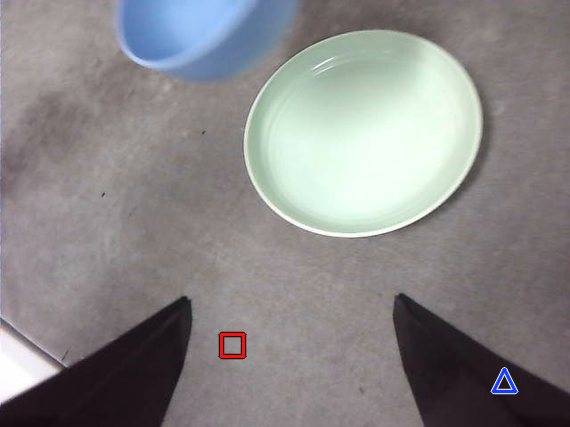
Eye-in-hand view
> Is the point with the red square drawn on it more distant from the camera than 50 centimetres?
no
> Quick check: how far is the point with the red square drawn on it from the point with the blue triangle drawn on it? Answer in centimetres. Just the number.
28.3
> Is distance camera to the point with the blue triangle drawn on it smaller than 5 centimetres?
no
